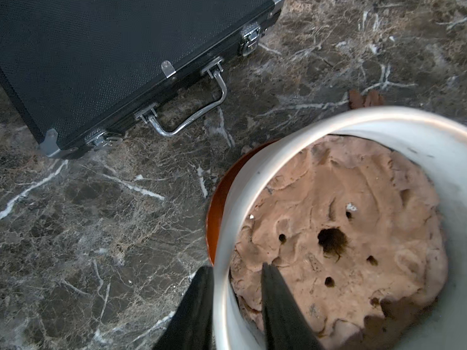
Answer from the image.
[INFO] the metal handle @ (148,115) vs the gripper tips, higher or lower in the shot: higher
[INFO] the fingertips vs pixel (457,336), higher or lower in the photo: higher
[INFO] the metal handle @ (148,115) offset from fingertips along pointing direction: 18.9 centimeters
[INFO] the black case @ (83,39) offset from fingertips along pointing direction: 18.5 centimeters
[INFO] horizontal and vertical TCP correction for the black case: left by 15.9 centimeters and up by 8.8 centimeters
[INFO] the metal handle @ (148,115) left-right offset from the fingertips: left by 10.7 centimeters
